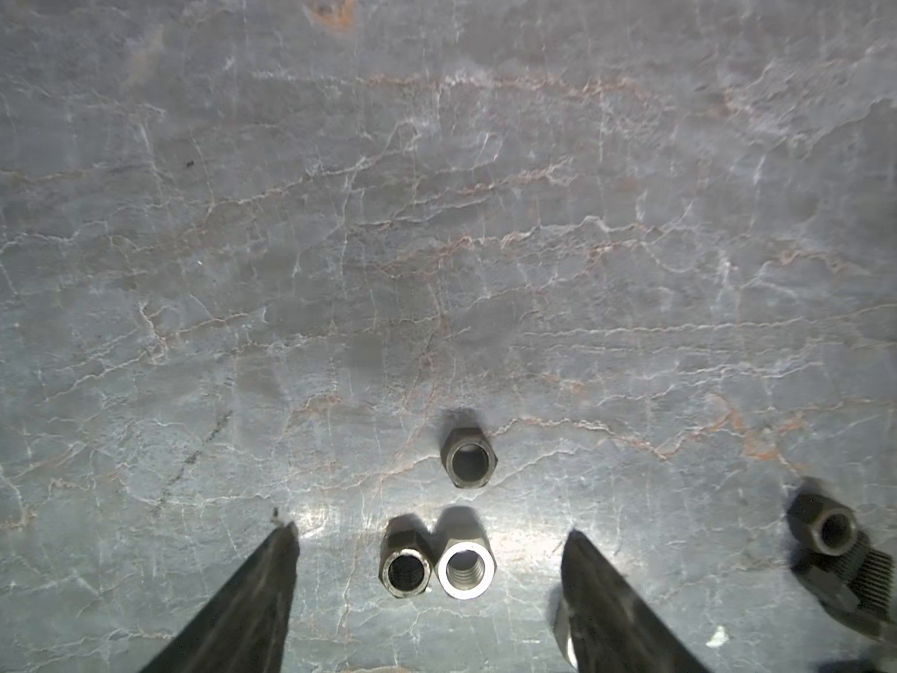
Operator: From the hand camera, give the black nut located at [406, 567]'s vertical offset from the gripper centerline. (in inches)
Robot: down 2.5 inches
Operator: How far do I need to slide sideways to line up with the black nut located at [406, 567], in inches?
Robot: left 0.3 inches
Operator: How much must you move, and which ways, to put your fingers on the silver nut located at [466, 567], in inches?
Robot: right 0.7 inches, down 2.7 inches, forward 1.6 inches
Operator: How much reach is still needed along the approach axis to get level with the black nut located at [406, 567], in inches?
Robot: 1.4 inches
